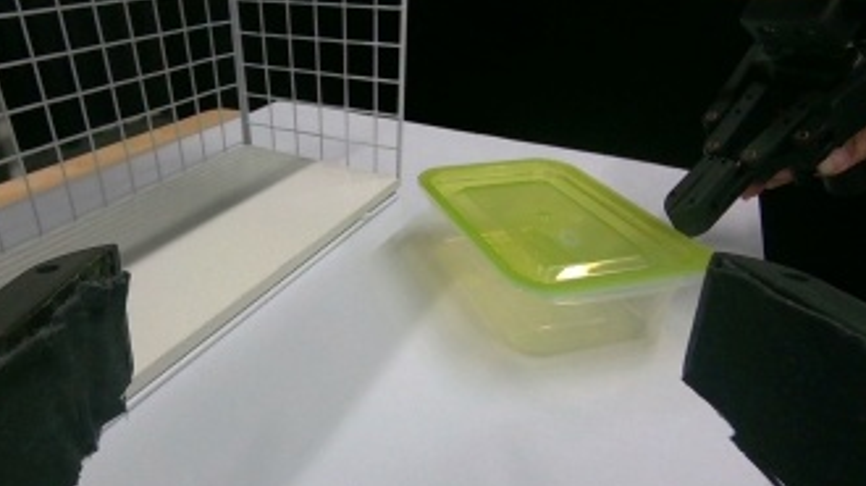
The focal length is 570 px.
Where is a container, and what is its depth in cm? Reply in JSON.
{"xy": [573, 266], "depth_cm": 27.0}
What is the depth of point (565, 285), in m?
0.26
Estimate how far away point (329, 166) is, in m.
0.47
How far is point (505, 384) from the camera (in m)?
0.27
